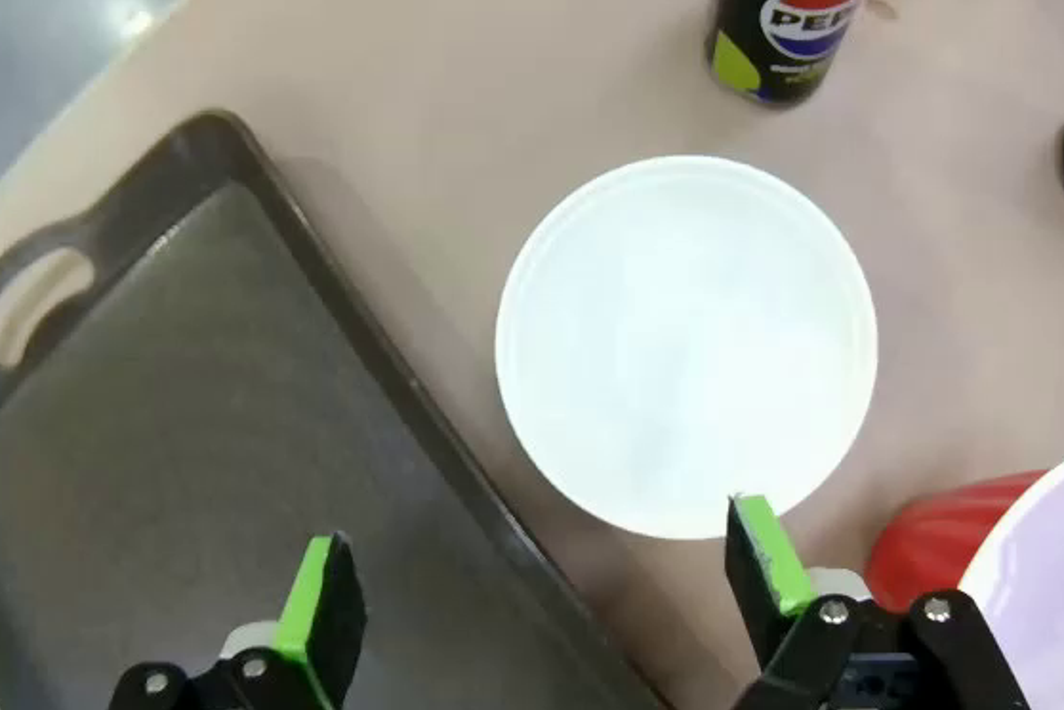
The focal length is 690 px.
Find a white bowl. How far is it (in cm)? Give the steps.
Pixel: (689, 331)
Edge pixels: (686, 157), (686, 537)
Size in pixels = 537 - 157 = 380 px
Physical size: about 10.9 cm
Distance = focal length * physical size / size in pixels = 690 * 10.9 / 380 = 19.8 cm
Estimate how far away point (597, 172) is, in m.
0.257
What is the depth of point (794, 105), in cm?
24.8
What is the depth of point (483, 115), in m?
0.270
